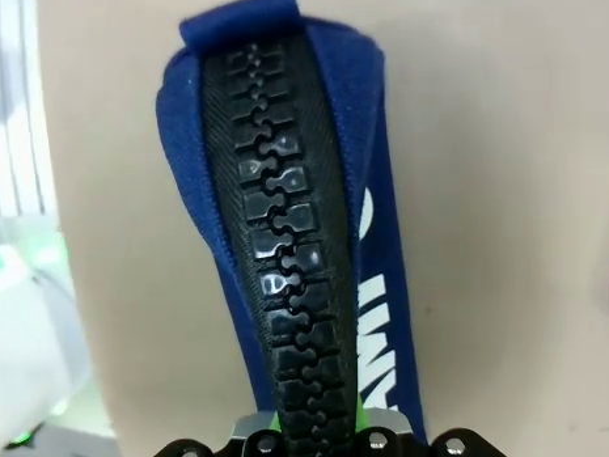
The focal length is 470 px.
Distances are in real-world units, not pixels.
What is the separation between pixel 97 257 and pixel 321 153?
6.89 inches

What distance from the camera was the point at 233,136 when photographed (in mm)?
89

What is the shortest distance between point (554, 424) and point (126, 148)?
24.9cm

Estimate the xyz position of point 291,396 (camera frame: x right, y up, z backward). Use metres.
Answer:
(-0.003, -0.033, -0.091)

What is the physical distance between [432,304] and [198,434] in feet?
0.490

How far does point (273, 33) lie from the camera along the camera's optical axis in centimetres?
9.7

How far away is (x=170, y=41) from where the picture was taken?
186 millimetres

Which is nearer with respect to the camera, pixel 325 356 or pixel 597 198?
pixel 325 356

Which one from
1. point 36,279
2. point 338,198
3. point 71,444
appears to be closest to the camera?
point 338,198

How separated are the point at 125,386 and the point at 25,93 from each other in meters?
0.271

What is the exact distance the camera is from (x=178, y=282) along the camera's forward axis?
0.219 meters

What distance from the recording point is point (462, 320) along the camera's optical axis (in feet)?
0.658

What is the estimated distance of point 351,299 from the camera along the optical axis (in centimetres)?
9.0

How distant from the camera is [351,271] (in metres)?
0.090

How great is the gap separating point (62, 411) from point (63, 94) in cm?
35.3

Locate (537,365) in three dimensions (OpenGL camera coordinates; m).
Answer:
(0.110, -0.063, -0.200)

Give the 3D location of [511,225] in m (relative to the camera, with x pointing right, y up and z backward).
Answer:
(0.085, 0.002, -0.185)

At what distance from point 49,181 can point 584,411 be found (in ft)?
1.390

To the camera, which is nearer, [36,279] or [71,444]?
[36,279]

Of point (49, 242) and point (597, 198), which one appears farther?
point (49, 242)

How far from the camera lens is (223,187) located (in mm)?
91

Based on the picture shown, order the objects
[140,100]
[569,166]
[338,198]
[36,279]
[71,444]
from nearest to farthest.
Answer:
1. [338,198]
2. [569,166]
3. [140,100]
4. [36,279]
5. [71,444]

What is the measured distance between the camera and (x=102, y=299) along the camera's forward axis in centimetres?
23.1
